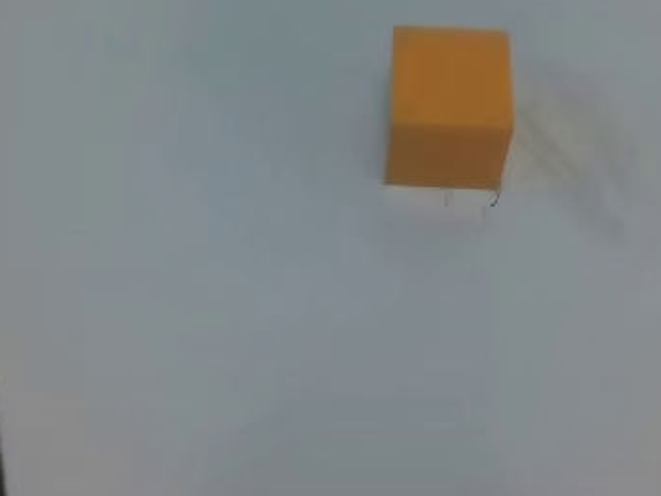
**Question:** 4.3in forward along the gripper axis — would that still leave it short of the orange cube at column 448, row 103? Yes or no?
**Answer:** Yes.

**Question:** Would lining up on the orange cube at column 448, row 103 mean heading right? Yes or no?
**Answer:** Yes.

